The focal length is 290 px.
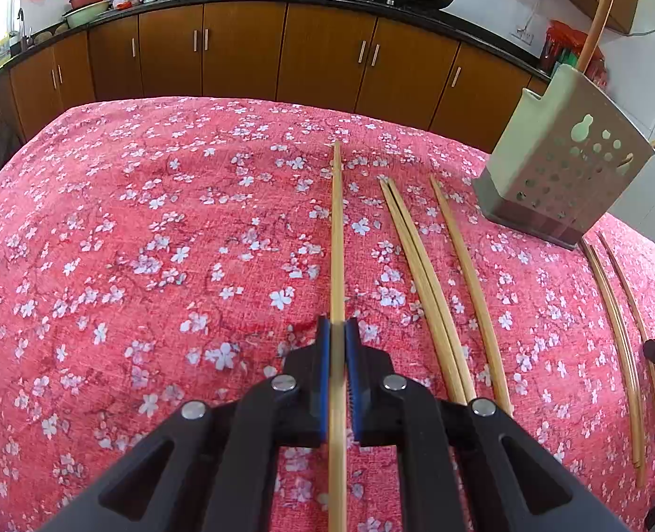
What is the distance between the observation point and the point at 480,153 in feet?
0.94

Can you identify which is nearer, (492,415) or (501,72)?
(492,415)

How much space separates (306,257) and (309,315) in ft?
0.11

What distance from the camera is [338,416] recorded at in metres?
0.10

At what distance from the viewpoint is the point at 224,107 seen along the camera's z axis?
0.822ft

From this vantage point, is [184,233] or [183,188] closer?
[184,233]

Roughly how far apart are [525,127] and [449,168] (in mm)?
90

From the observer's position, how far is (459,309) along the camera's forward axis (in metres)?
0.15

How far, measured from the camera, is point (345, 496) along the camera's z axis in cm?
8.6

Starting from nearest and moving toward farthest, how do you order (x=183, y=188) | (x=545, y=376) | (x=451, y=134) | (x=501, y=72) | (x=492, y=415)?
(x=492, y=415) → (x=545, y=376) → (x=183, y=188) → (x=501, y=72) → (x=451, y=134)

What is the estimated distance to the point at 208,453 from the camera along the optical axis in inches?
2.26

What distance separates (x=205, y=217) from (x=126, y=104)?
0.806 ft

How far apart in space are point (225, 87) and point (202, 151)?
1.28 meters

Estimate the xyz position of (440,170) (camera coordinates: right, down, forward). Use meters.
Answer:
(0.102, -0.086, 0.238)

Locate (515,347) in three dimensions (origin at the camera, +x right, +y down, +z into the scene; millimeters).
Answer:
(111, 49, 140)

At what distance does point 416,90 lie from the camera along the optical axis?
3.663 feet

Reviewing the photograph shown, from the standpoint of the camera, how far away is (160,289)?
4.99 inches

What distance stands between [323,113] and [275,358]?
0.813ft

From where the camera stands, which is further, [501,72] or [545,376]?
[501,72]

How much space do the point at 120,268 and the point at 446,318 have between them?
176mm

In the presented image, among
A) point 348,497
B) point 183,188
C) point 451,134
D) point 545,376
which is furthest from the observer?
point 451,134

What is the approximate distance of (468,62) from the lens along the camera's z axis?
3.134 ft

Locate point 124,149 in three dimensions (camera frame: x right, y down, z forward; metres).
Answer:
(-0.175, -0.098, 0.189)
